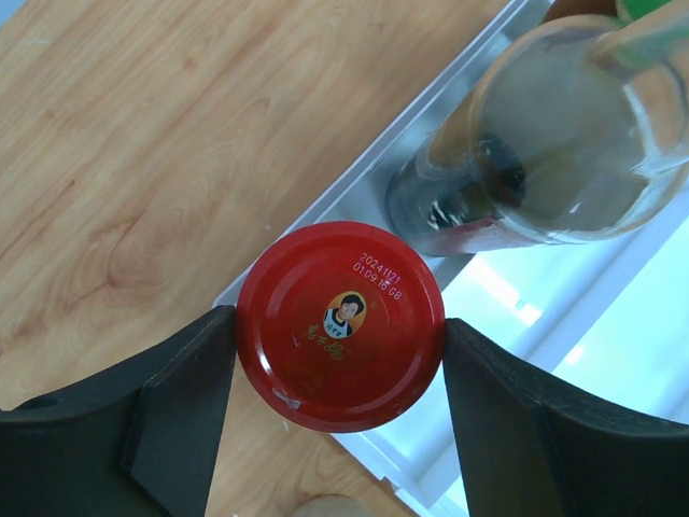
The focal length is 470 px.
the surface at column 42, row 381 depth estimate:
27.9 cm
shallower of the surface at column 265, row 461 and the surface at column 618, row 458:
the surface at column 618, row 458
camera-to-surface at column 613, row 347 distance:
30.9 cm
